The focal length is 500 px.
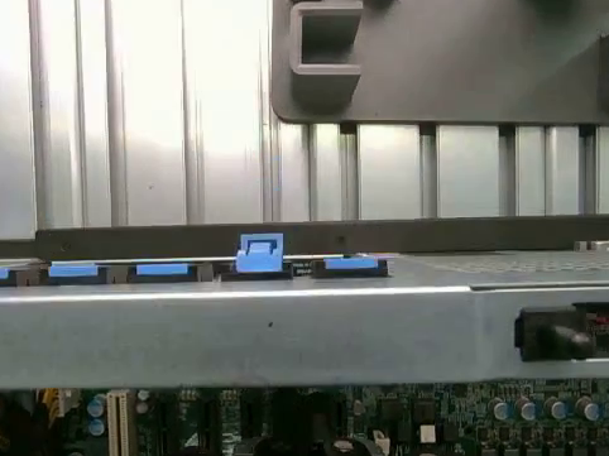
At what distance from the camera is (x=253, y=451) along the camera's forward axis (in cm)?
10.7

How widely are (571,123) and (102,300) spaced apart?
9.77 inches

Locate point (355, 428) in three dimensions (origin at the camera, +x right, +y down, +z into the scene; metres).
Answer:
(0.024, 0.096, 0.233)

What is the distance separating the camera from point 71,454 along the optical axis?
0.229 m

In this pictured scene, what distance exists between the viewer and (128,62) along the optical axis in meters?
0.250

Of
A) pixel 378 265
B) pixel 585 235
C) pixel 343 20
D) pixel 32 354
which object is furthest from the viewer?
pixel 585 235

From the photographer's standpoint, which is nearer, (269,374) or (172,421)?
(269,374)

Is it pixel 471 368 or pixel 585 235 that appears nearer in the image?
pixel 471 368

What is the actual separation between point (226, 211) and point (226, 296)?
0.554ft

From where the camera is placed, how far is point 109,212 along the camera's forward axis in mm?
246

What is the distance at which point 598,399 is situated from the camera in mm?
236

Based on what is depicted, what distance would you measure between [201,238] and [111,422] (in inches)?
3.77

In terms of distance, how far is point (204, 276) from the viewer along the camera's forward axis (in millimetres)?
106

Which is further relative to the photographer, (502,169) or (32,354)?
(502,169)

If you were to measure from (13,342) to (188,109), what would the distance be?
0.615ft

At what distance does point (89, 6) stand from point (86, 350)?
0.224 m

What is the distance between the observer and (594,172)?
259 millimetres

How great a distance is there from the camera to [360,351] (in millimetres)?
85

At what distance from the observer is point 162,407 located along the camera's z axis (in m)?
0.230

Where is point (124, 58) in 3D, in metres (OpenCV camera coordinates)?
(-0.091, -0.085, 0.250)

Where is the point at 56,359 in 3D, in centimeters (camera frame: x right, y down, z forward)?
(-4.4, 2.3, 8.3)

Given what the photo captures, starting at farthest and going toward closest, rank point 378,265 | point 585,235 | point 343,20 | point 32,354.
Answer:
point 585,235, point 343,20, point 378,265, point 32,354
